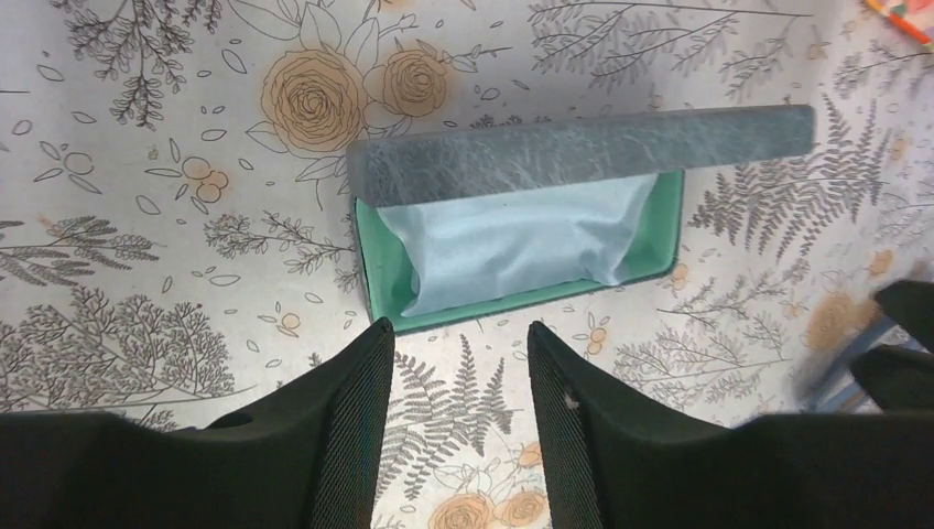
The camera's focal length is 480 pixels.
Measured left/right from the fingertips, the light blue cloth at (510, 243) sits 2.2 cm right.
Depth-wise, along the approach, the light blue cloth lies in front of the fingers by 7.3 cm.
